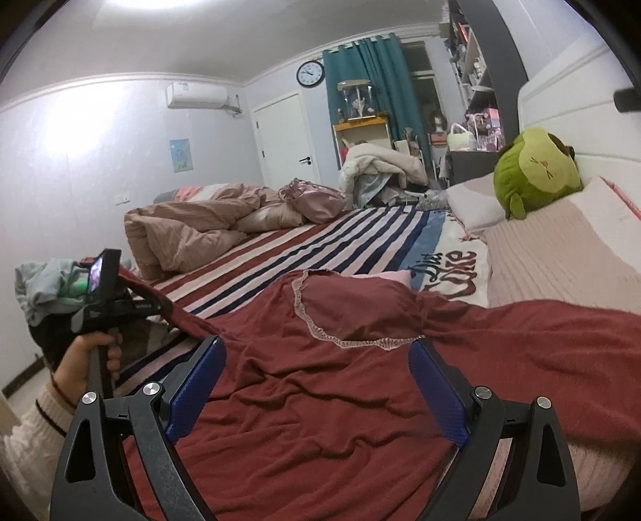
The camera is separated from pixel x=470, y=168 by 41.5 in.
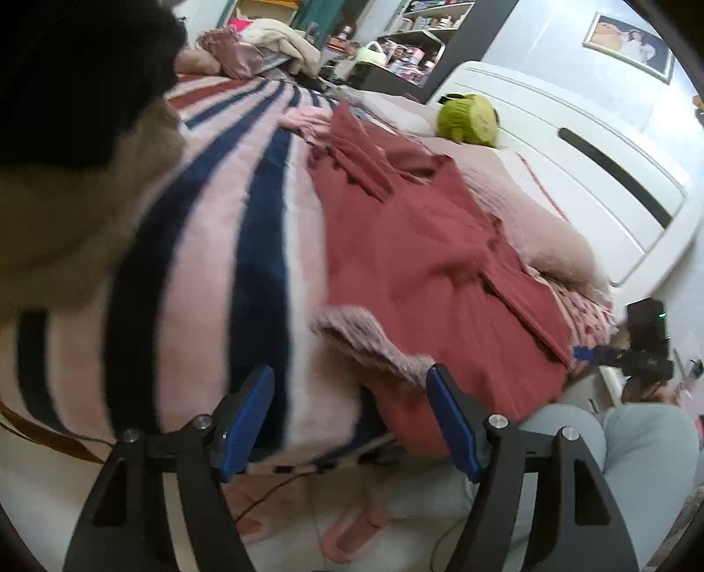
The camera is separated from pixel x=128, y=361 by 3.6 in.
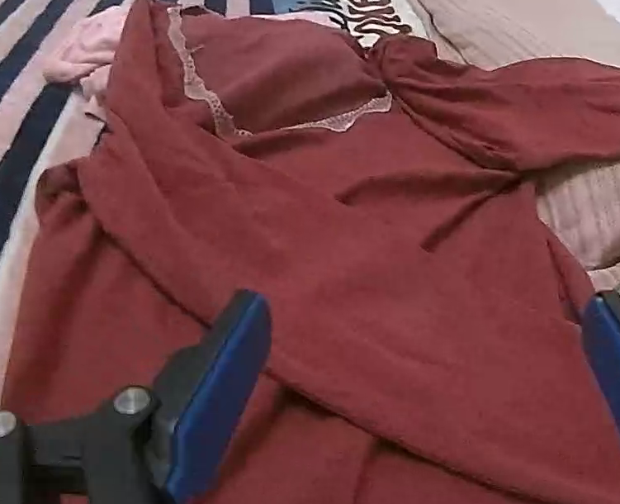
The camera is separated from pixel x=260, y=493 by 7.8 in.
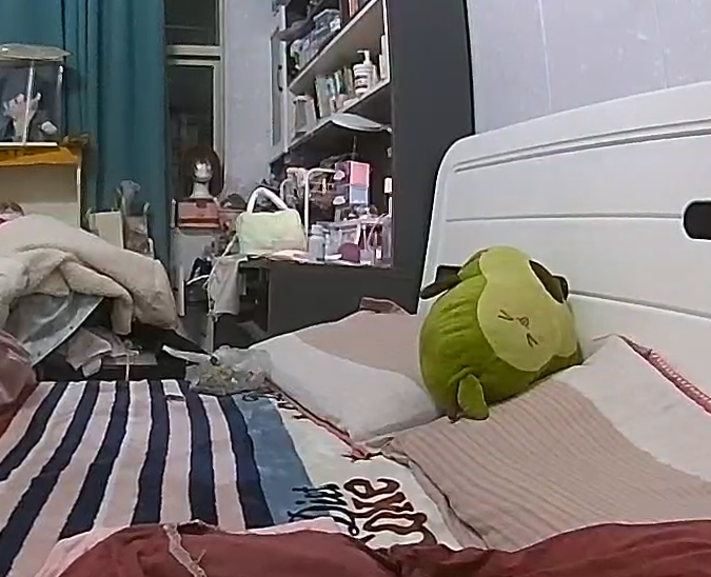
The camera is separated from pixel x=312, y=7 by 98.7 in.
